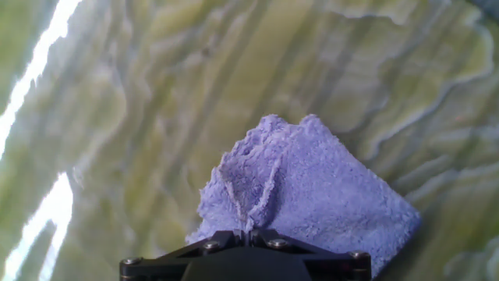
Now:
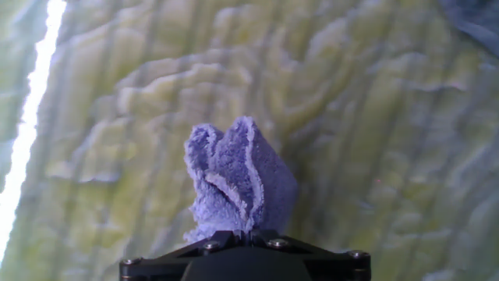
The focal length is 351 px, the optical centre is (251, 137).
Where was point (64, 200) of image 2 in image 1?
out of view
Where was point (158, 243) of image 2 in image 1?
out of view
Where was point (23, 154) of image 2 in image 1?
out of view
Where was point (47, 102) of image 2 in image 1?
out of view
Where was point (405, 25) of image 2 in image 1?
out of view
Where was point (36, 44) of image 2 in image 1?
out of view
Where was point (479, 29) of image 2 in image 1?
out of view
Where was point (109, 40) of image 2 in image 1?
out of view
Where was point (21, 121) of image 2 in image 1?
out of view
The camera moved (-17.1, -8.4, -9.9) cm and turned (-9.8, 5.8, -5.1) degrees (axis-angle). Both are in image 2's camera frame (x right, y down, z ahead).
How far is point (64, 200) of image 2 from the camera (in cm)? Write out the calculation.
In image 1: out of view, so can't triangulate
Depth ~ 40.5 cm
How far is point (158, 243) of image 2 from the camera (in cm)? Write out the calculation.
In image 1: out of view, so can't triangulate
Depth ~ 41.7 cm
